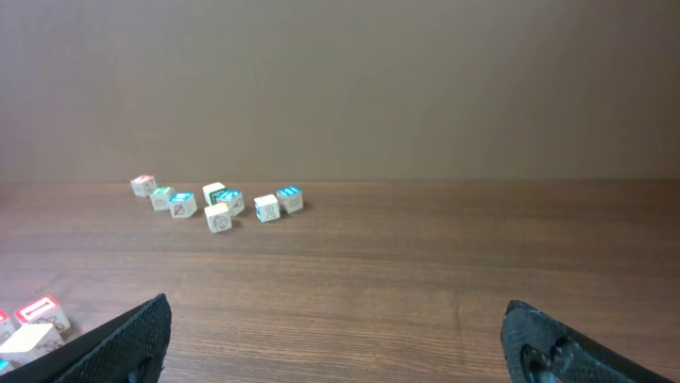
**Question:** How far back from the lens is the spot at x=367, y=79 (millimeters)?
**Answer:** 559 mm

**Question:** Which one is farther, camera-wise: the spot at x=554, y=327 or the spot at x=616, y=68?
**Answer:** The spot at x=616, y=68

**Question:** Which of the spot at x=310, y=365 and the spot at x=274, y=92 is the camera farther from?
**Answer:** The spot at x=274, y=92

**Question:** how far between the spot at x=274, y=92 and the spot at x=554, y=327
Measure in millimeters.
**Answer:** 570 mm

**Question:** From this vantage point, how far off is the spot at x=346, y=161 (millimeters)?
**Answer:** 629 mm

**Question:** distance from camera to the spot at x=128, y=192 (millimeters)?
**Answer:** 662 mm

